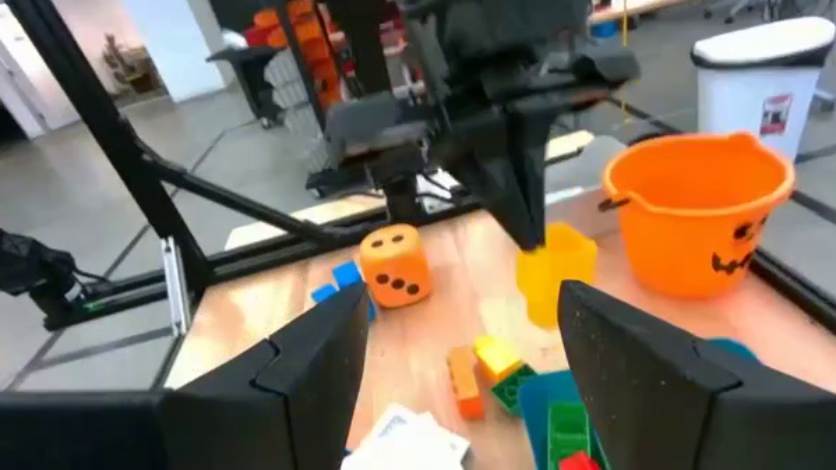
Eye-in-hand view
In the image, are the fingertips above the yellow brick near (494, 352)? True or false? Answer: True
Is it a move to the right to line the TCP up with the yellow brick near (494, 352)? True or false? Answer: True
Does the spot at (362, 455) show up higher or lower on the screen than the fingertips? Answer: Lower
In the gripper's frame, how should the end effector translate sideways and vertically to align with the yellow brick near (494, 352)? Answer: 6.6 centimetres to the right, 22.6 centimetres down
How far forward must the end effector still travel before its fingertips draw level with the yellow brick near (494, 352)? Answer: 28.2 centimetres
